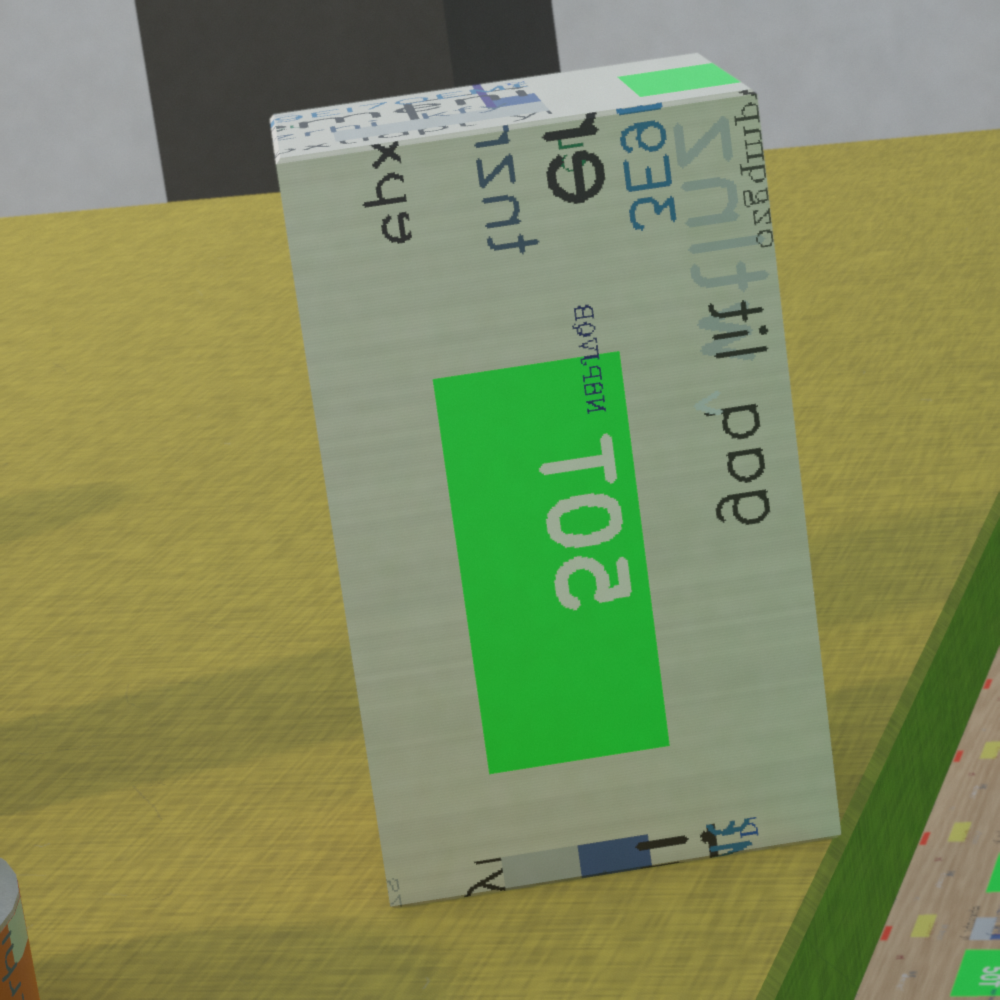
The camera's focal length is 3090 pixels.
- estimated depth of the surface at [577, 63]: 3532 mm
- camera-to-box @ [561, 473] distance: 521 mm
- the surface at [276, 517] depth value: 814 mm
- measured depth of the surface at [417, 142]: 505 mm
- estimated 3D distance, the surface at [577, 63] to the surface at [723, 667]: 3047 mm
